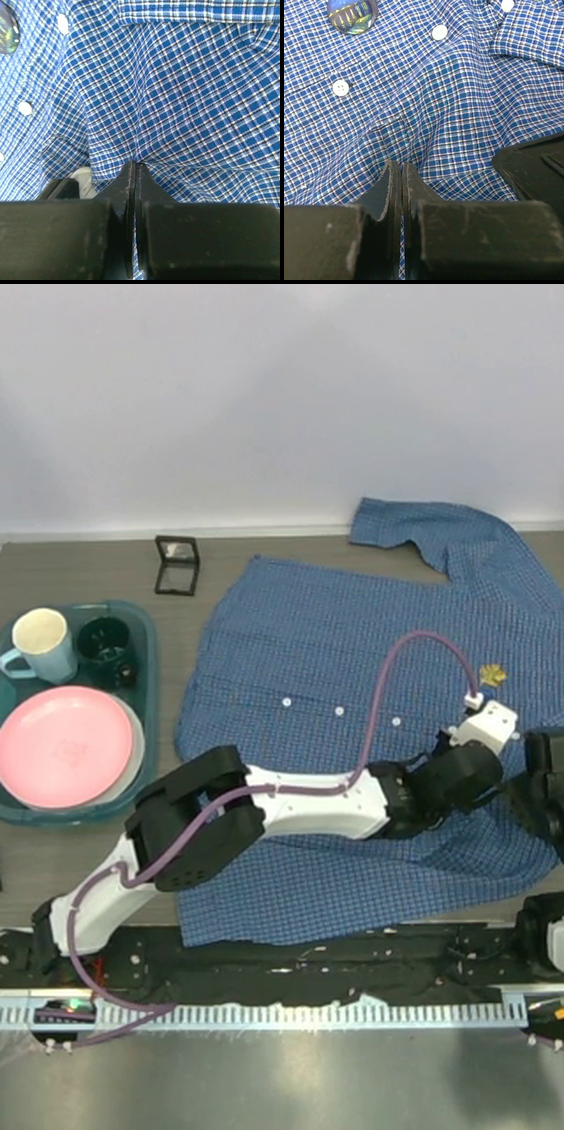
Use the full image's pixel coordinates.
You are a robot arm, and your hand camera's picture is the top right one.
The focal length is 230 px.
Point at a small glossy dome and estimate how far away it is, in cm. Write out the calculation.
Position in the image: (352, 14)
Edges: (328, 17), (376, 17)
Size in the image = 376 - 328 = 48 px
Actual size ≈ 4.1 cm
Distance from the camera = focal length × actual size / size in the image = 230 × 4.1 / 48 = 19.6 cm
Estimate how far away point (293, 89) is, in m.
0.18
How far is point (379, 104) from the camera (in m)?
0.18
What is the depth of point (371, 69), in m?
0.19
